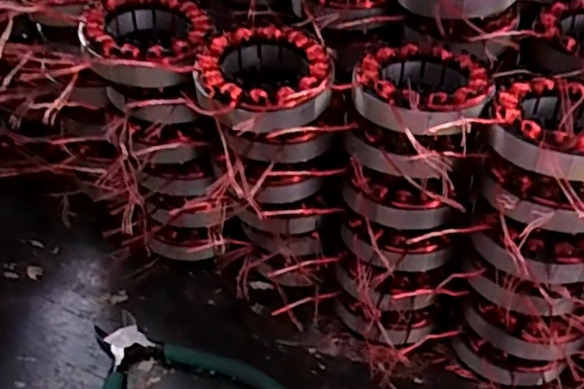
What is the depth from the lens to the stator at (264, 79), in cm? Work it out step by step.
Edge pixels: (193, 78), (334, 78)
Actual size across the view ≈ 9.1 cm
Size in pixels = 334 - 193 = 141 px
Focal length ≈ 640 px
Distance from the camera = focal length * actual size / size in pixels = 640 * 9.1 / 141 = 41.3 cm
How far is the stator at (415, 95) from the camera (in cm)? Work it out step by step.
Edge pixels: (352, 80), (493, 94)
Actual size across the view ≈ 9.0 cm
Size in pixels = sqrt((493 - 352)^2 + (94 - 80)^2) = 142 px
Distance from the camera = focal length * actual size / size in pixels = 640 * 9.0 / 142 = 40.6 cm
